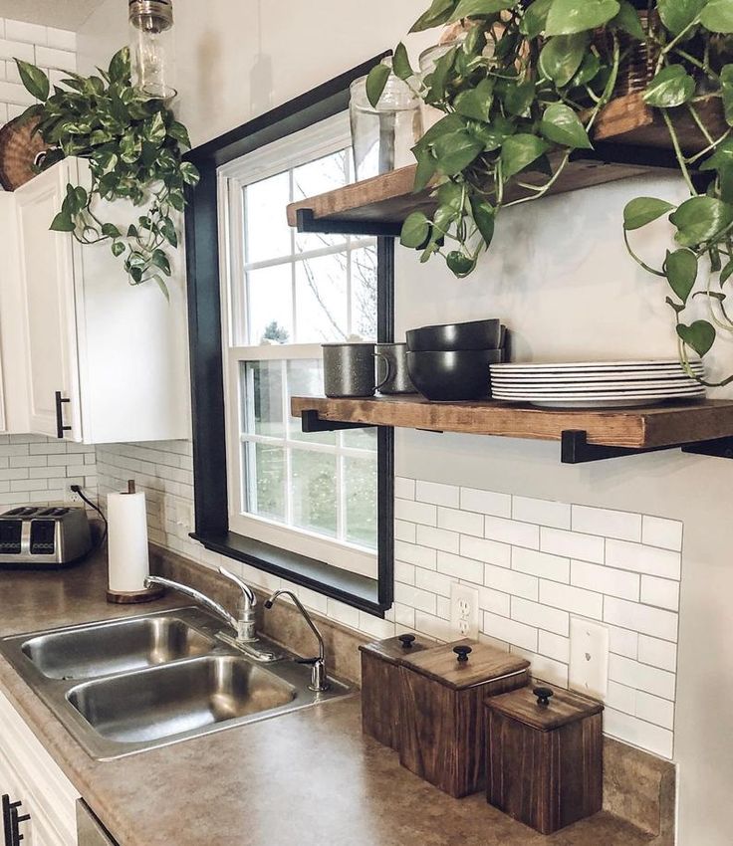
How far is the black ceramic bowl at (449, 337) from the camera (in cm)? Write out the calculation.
Endpoints: (406, 341), (503, 332)
Physical span: about 15.6 cm
Span in pixels = sqrt((503 - 406)^2 + (341 - 332)^2) = 97 px
Focal length: about 840 px
Distance from the camera = focal length * physical span / span in pixels = 840 * 15.6 / 97 = 135.1 cm
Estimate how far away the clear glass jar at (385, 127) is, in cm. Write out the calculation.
Endpoints: (366, 77), (366, 179)
Physical span: about 17.4 cm
Span in pixels = 179 - 77 = 102 px
Distance from the camera = focal length * physical span / span in pixels = 840 * 17.4 / 102 = 143.3 cm
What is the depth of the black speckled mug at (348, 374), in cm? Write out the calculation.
Endpoints: (348, 342), (348, 398)
Physical span: about 10.0 cm
Span in pixels = 398 - 342 = 56 px
Distance from the camera = focal length * physical span / span in pixels = 840 * 10.0 / 56 = 150.0 cm
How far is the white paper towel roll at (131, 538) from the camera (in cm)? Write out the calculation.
Endpoints: (126, 491), (129, 596)
Physical span: about 32.9 cm
Span in pixels = sqrt((129 - 126)^2 + (596 - 491)^2) = 105 px
Distance from the camera = focal length * physical span / span in pixels = 840 * 32.9 / 105 = 263.2 cm
